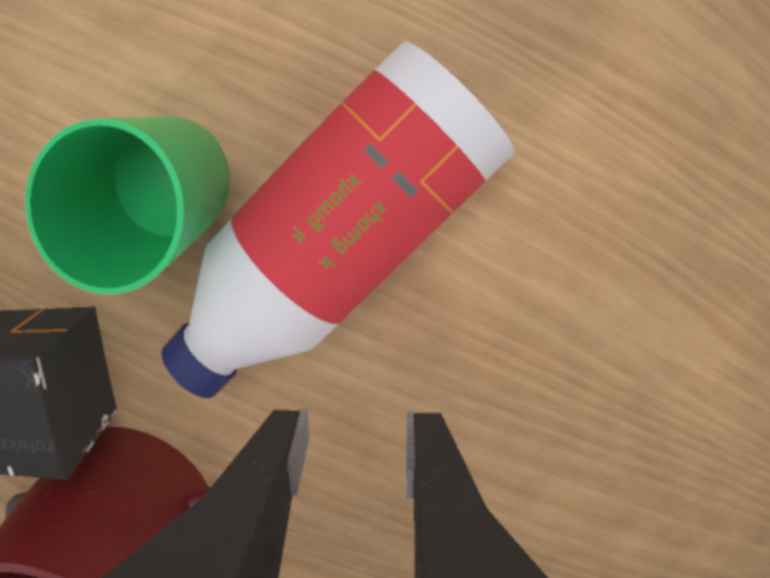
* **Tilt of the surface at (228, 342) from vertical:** 62°
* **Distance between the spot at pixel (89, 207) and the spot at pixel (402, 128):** 13 cm
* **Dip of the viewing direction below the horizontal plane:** 72°
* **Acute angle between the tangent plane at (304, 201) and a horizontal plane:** 30°
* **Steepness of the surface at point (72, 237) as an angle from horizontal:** 90°
